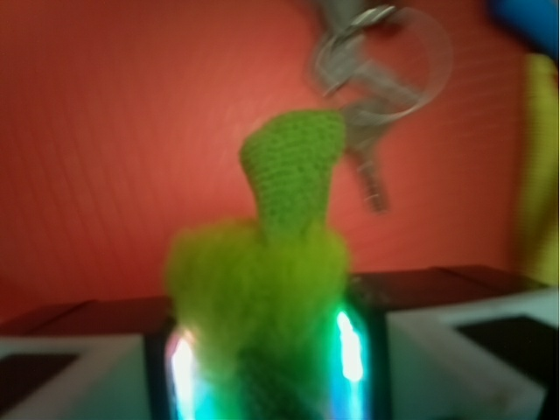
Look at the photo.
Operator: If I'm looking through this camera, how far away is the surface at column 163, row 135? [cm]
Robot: 12.7 cm.
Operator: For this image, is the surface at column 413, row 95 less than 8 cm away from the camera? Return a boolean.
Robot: False
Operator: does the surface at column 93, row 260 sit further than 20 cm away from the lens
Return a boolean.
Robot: False
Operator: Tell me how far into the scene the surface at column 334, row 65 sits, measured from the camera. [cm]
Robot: 13.4 cm.
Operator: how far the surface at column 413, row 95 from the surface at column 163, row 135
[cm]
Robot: 12.2 cm.
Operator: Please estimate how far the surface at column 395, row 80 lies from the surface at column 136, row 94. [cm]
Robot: 12.3 cm.
